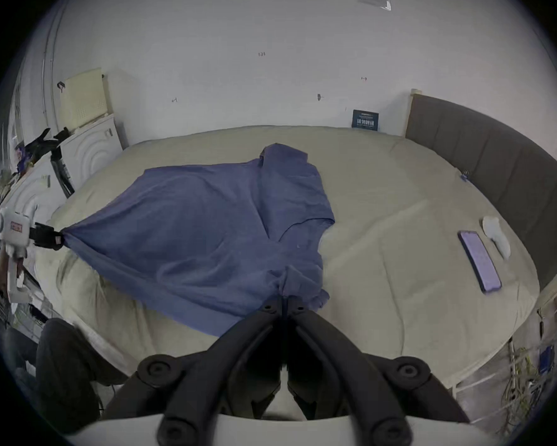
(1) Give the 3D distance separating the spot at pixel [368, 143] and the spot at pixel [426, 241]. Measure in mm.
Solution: 564 mm.
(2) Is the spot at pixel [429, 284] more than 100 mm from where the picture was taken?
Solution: Yes.
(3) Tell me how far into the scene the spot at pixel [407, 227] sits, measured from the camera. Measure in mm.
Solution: 297 mm.
